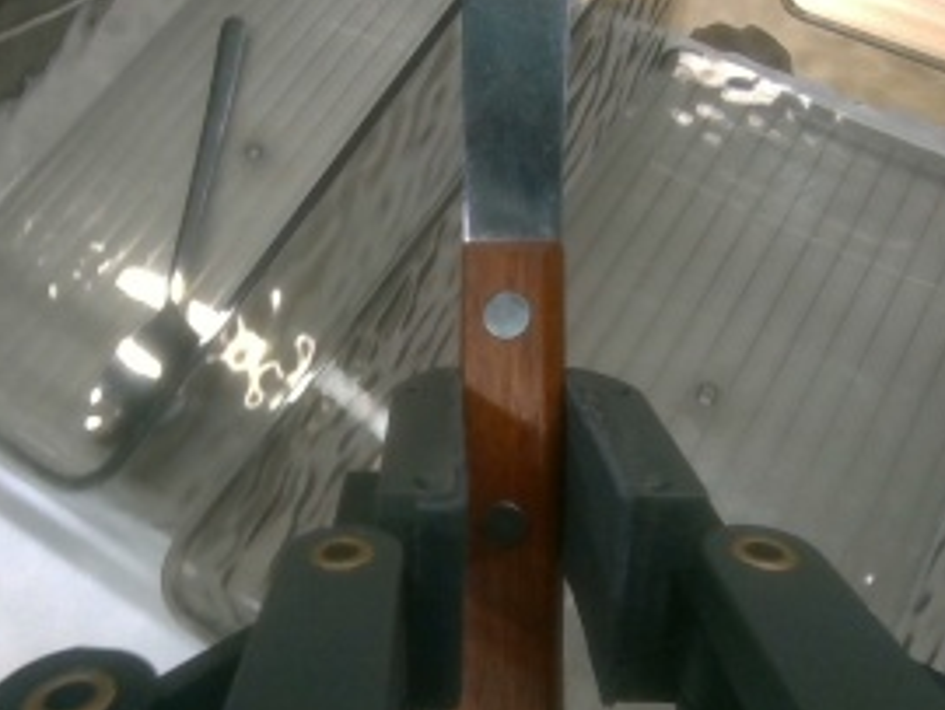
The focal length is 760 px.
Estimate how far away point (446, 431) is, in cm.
8.2
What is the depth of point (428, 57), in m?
0.201
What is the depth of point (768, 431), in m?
0.231
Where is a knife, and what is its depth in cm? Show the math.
Location: (509, 379)
Endpoints: (463, 377), (565, 378)
Span in pixels = √((565 - 463)² + (378 - 377)²) = 102 px
Physical span ≈ 1.1 cm
Depth = focal length × physical span / span in pixels = 760 × 1.1 / 102 = 8.2 cm
